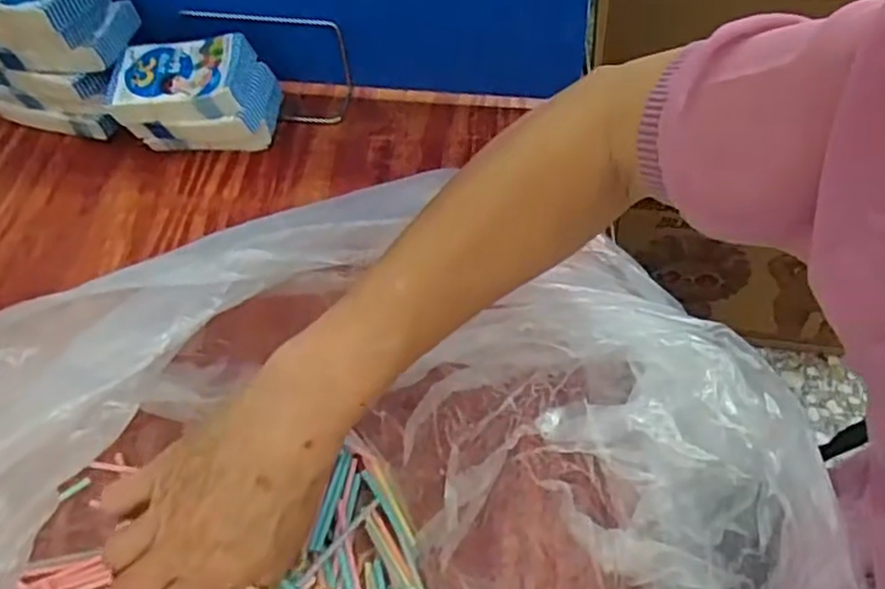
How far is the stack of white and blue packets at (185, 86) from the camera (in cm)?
61.2
